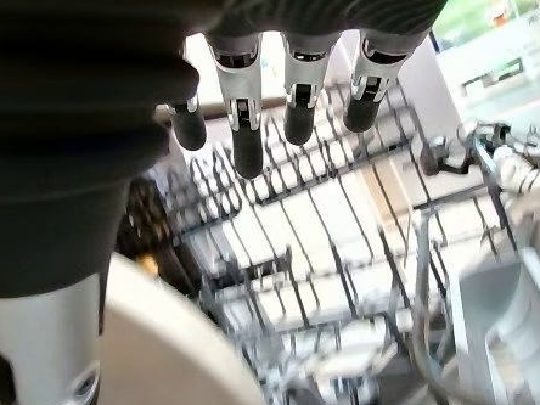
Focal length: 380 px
How far back from the lens is pixel column 12, row 34?
A. 45mm
B. 167mm
C. 86mm
D. 23mm
-> A.
In this picture, how far from the camera is pixel column 41, row 125?
A. 35mm
B. 52mm
C. 24mm
-> B.
Guess how far pixel column 388, row 23 is from the lens.
A. 43mm
B. 185mm
C. 90mm
D. 383mm
-> C.
How much is the distance from pixel column 12, row 34 to pixel column 196, row 136?
A. 171mm
B. 117mm
C. 248mm
-> B.
Can you tell how far pixel column 56, row 328 is from the camera?
A. 16mm
B. 33mm
C. 68mm
D. 8mm
-> C.
